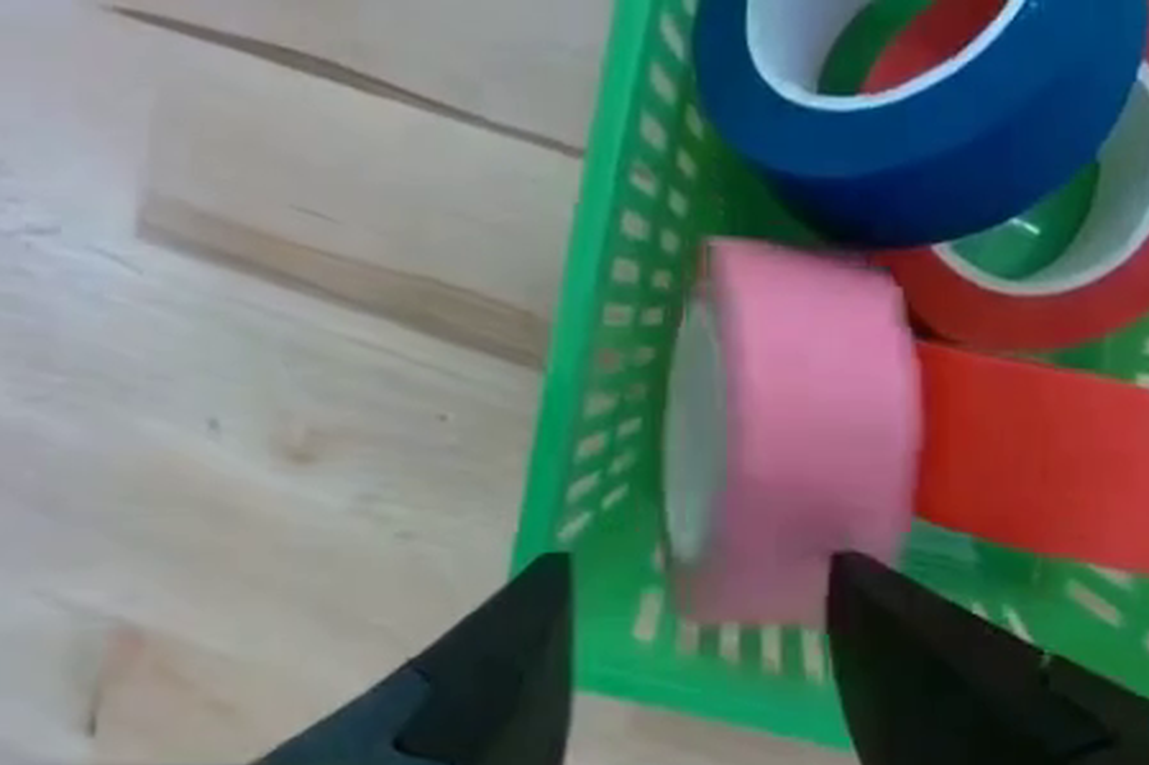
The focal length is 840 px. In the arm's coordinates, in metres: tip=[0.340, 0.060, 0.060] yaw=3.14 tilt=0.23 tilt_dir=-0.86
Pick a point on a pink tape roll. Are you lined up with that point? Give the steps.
Pink tape roll: at (786, 461)
Where the gripper would land: (740, 486)
Error right in the image: about 0.008 m
Error up in the image: about 0.018 m
Image right, in the arm's axes = (cos(yaw), sin(yaw)) = (cos(3.14), sin(3.14)) = (-1.000, 0.002)
Image up, in the arm's axes = (-sin(yaw), cos(yaw)) = (-0.002, -1.000)
Move = error right * image right + error up * image up = 0.008 * (-1.000, 0.002) + 0.018 * (-0.002, -1.000) = (-0.008, -0.018) m
Target = tip + move = (0.340, 0.060) + (-0.008, -0.018) = (0.332, 0.042) m
Distance to move = sqrt((-0.008)^2 + (-0.018)^2) = 0.01970 m
Lined up (within 0.02 m)? 0.01970 < 0.02, so yes
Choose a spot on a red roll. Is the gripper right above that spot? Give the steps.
Red roll: at (1081, 461)
Where the gripper would land: (740, 486)
Error right in the image: about 0.046 m
Error up in the image: about 0.018 m
Image right, in the arm's axes = (cos(yaw), sin(yaw)) = (cos(3.14), sin(3.14)) = (-1.000, 0.002)
Image up, in the arm's axes = (-sin(yaw), cos(yaw)) = (-0.002, -1.000)
Move = error right * image right + error up * image up = 0.046 * (-1.000, 0.002) + 0.018 * (-0.002, -1.000) = (-0.046, -0.018) m
Target = tip + move = (0.340, 0.060) + (-0.046, -0.018) = (0.294, 0.042) m
Distance to move = sqrt((-0.046)^2 + (-0.018)^2) = 0.049 m
Lined up (within 0.02 m)? 0.049 >= 0.02, so no
